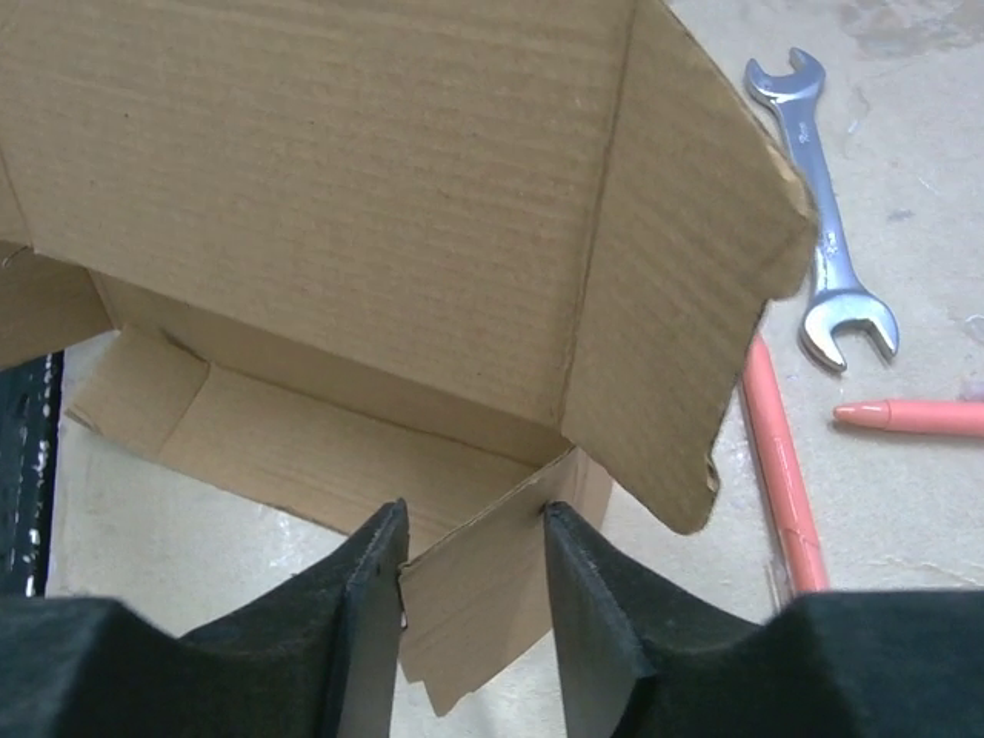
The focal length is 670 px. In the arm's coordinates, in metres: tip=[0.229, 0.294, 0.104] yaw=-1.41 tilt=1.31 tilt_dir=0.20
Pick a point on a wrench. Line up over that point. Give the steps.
Wrench: at (846, 306)
Going straight down, the gripper lands at: (517, 580)
Error right in the picture ≈ 0.129 m
Error up in the picture ≈ 0.097 m
Picture right, in the arm's axes = (cos(yaw), sin(yaw)) = (cos(-1.41), sin(-1.41)) = (0.160, -0.987)
Picture up, in the arm's axes = (-sin(yaw), cos(yaw)) = (0.987, 0.160)
Move = error right · picture right + error up · picture up = 0.129 · (0.160, -0.987) + 0.097 · (0.987, 0.160) = (0.116, -0.112) m
Target = tip + move = (0.229, 0.294) + (0.116, -0.112) = (0.345, 0.182) m
Distance to move = √(0.116² + (-0.112)²) = 0.161 m
Lined up before the move (within 0.02 m)? 0.161 ≥ 0.02, so no
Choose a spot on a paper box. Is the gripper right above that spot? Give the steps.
Paper box: at (426, 219)
Going straight down, the gripper lands at: (517, 580)
Error right in the picture ≈ -0.003 m
Error up in the picture ≈ 0.043 m
Picture right, in the arm's axes = (cos(yaw), sin(yaw)) = (cos(-1.41), sin(-1.41)) = (0.160, -0.987)
Picture up, in the arm's axes = (-sin(yaw), cos(yaw)) = (0.987, 0.160)
Move = error right · picture right + error up · picture up = -0.003 · (0.160, -0.987) + 0.043 · (0.987, 0.160) = (0.042, 0.010) m
Target = tip + move = (0.229, 0.294) + (0.042, 0.010) = (0.271, 0.304) m
Distance to move = √(0.042² + 0.010²) = 0.043 m
Lined up (within 0.02 m)? 0.043 ≥ 0.02, so no
